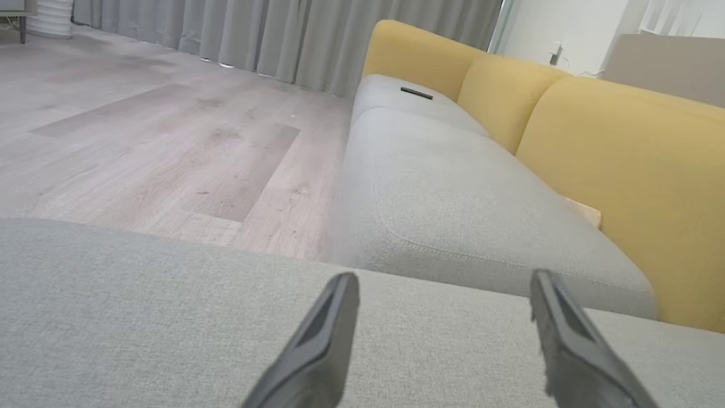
**Question:** Am I right that the point at (337, 123) is closer to the camera than the point at (305, 98), or not? (yes/no)
**Answer:** yes

**Question:** Measure how far the point at (337, 123) and the point at (115, 126) are from each other. Use m. A rough figure will do. Digits only.
**Answer:** 1.3

**Question:** Find the depth of the point at (115, 126). Use m. A rough figure will do. Digits only.
**Answer:** 1.8

**Question:** The point at (433, 178) and the point at (479, 4): which is further from the camera?
**Answer:** point at (479, 4)

**Question:** From where this photo was taken, how far away is the point at (151, 286), in m? A rough figure will do. Digits only.
**Answer:** 0.4

**Question:** From the camera, how far is the point at (405, 75), in m? A rough figure will do. Digits only.
**Answer:** 2.9

